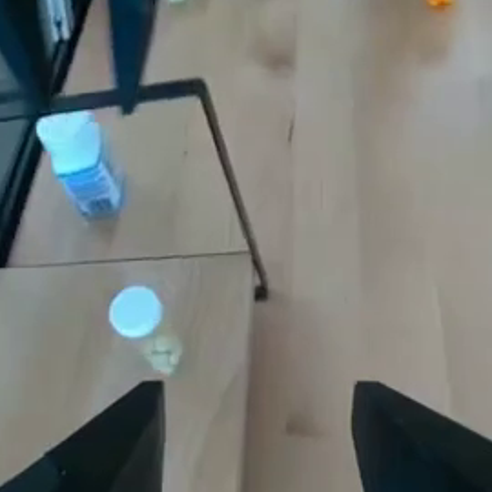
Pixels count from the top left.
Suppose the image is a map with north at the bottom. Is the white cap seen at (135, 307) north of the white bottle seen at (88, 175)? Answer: Yes
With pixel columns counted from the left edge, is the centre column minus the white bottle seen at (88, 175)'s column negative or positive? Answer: Positive
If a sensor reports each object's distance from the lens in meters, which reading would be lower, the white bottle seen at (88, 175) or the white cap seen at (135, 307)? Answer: The white cap
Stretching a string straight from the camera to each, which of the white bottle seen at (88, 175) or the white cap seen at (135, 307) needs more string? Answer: The white bottle
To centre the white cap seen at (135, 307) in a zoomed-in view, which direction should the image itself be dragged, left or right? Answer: Right
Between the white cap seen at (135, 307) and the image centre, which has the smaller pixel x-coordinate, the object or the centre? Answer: The object
